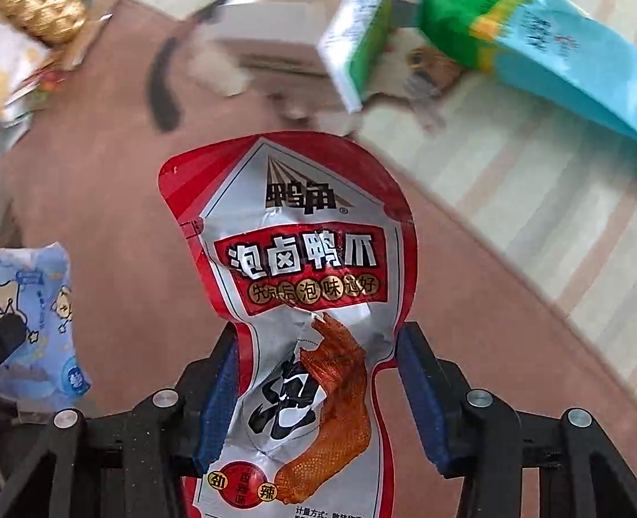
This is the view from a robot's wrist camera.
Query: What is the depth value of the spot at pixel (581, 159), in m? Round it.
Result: about 0.21 meters
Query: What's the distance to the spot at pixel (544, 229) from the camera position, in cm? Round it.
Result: about 22 centimeters
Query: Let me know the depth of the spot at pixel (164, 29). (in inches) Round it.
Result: about 13 inches
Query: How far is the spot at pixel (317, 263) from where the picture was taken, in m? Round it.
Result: about 0.11 meters
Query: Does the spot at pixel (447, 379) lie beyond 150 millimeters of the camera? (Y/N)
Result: N
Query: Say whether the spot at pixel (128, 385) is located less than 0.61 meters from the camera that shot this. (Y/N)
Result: Y
